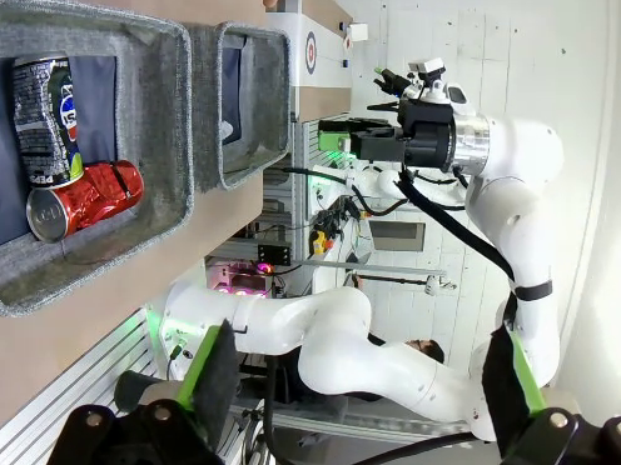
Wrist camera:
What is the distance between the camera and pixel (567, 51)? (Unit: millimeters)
~2810mm

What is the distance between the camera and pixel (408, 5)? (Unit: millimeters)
~3062mm

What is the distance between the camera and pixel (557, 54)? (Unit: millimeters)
~2839mm

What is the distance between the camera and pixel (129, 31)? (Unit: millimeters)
~429mm

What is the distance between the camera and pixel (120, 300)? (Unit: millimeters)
~516mm

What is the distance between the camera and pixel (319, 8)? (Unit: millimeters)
~1874mm

